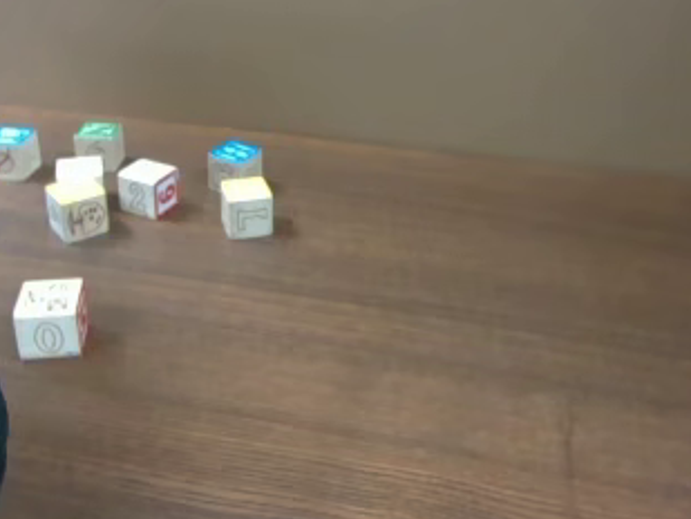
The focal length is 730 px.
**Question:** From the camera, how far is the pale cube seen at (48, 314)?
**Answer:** 35.9 cm.

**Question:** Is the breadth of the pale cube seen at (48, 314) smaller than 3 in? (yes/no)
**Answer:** Yes.

